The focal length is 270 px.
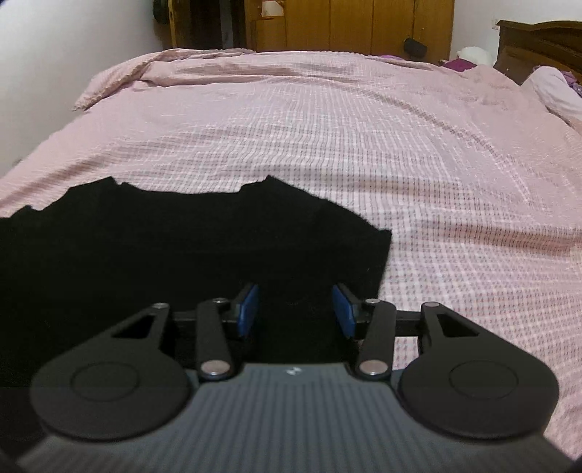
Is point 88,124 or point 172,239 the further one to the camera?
point 88,124

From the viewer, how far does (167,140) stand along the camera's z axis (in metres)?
0.356

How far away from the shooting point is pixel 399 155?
32.3 cm

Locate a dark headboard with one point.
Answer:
[538,39]

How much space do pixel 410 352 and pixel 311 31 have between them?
2928mm

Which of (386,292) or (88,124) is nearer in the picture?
(386,292)

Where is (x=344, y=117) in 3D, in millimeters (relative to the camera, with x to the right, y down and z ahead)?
(78, -179, 416)

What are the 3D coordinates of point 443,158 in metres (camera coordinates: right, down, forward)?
(0.200, -0.093, 0.323)

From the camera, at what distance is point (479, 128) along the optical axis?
0.434 m

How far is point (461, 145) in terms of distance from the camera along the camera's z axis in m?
0.366

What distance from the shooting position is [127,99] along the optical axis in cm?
63.0

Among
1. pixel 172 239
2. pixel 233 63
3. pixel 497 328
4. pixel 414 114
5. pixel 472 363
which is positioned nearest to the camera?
pixel 472 363

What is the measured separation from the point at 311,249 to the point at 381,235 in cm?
6.3

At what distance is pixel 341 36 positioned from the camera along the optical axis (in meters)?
2.197

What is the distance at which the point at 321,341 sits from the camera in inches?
6.15

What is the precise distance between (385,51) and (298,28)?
0.907 metres

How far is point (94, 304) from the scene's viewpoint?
16.9cm

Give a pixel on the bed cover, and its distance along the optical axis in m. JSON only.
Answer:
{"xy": [363, 145], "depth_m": 0.342}

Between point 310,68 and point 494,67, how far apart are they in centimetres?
140.1
